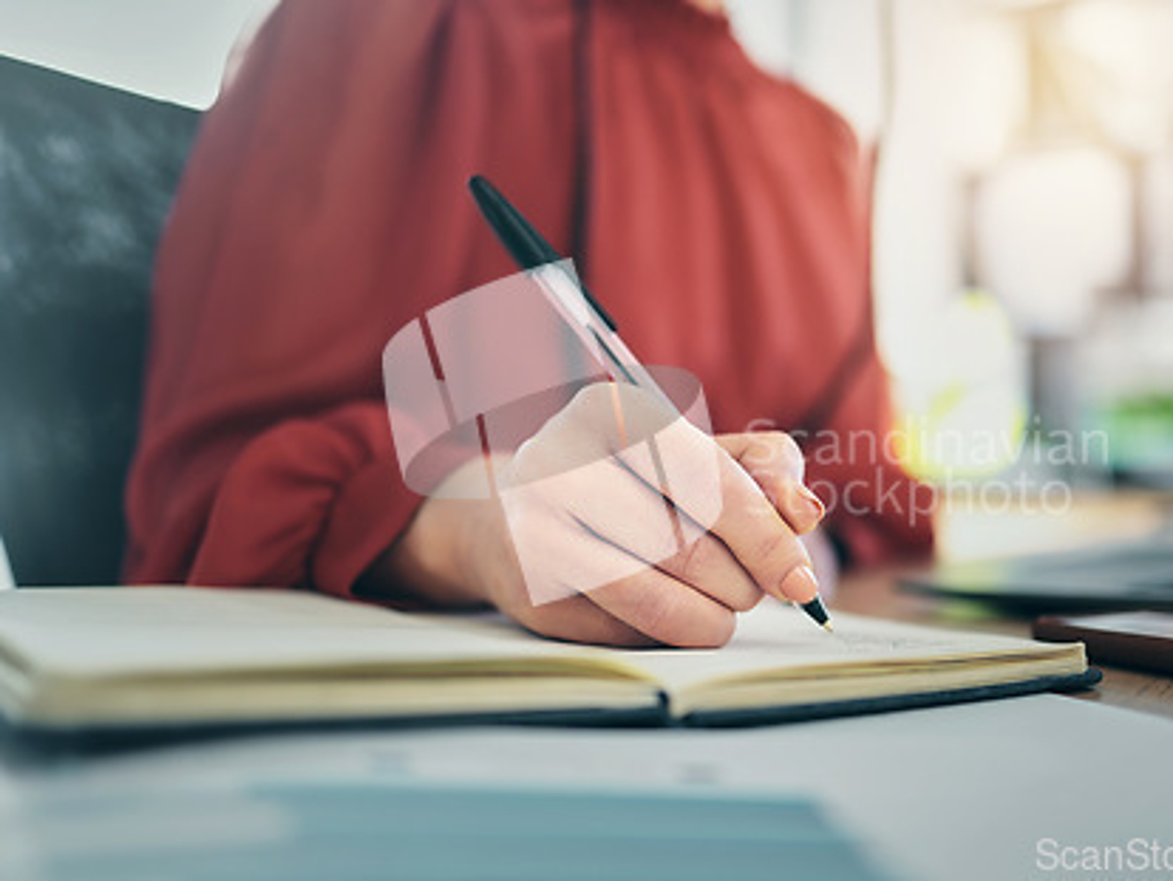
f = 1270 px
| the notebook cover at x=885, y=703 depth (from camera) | 41 cm |
